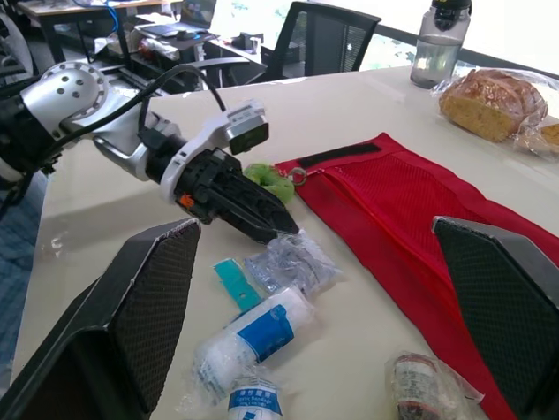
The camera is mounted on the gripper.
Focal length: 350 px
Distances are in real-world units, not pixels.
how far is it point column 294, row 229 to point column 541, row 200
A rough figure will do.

From point column 294, row 229 to point column 541, row 200 it is 32 cm.

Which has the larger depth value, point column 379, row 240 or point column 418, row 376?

Of point column 379, row 240 and point column 418, row 376, the one sitting further away is point column 379, row 240.

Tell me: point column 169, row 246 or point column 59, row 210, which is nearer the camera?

Of point column 169, row 246 and point column 59, row 210, the one in front from the camera's view is point column 169, row 246.

